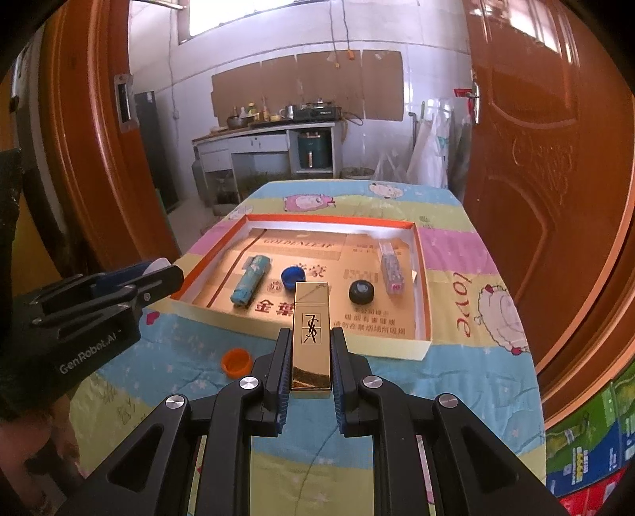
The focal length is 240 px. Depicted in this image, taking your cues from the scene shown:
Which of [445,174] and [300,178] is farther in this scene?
[300,178]

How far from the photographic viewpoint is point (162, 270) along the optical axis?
139mm

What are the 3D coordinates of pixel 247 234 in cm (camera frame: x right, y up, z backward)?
(-11.9, 6.7, -43.1)

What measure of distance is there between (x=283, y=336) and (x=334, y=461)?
12.7 cm

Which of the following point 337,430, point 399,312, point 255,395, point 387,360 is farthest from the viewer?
point 399,312

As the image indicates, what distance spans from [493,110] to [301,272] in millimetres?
902

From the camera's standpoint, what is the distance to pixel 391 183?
0.61m

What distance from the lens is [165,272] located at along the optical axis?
0.14m

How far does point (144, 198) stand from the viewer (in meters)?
0.31

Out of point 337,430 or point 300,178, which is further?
point 300,178

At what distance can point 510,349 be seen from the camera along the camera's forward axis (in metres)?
0.20

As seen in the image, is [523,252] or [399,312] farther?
[523,252]

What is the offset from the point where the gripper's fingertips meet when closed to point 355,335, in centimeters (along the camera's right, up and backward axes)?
(3.6, -2.0, -8.1)

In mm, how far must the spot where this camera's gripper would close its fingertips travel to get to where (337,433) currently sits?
105

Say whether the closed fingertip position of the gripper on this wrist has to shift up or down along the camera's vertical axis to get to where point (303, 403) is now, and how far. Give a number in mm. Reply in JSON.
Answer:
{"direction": "down", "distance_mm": 79}

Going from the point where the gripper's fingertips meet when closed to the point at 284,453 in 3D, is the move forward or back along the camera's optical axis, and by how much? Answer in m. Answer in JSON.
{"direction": "forward", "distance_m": 0.028}

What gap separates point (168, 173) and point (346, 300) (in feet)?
9.68

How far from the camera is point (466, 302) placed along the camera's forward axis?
265 mm

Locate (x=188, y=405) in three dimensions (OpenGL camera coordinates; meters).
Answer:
(-0.042, -0.045, -0.066)

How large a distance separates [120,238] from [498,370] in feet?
1.68

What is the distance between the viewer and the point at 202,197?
2.25 meters

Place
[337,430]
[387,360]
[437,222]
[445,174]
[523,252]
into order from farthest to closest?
[445,174] → [523,252] → [437,222] → [387,360] → [337,430]

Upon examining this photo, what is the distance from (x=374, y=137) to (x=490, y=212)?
142.7 cm

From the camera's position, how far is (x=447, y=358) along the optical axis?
21.0 cm

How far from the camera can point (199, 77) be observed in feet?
5.63

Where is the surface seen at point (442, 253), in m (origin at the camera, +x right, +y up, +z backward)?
(0.204, 0.028, -0.349)

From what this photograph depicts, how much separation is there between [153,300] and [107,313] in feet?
0.16
